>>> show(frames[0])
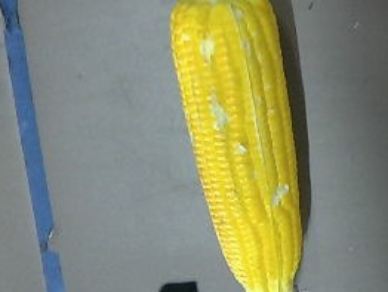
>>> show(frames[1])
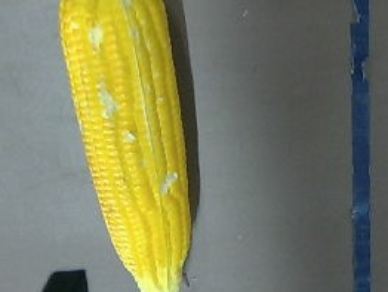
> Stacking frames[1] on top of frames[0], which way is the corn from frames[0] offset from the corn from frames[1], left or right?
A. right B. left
A
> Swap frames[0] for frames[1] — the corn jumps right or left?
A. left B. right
A
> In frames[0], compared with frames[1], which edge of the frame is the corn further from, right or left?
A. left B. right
A
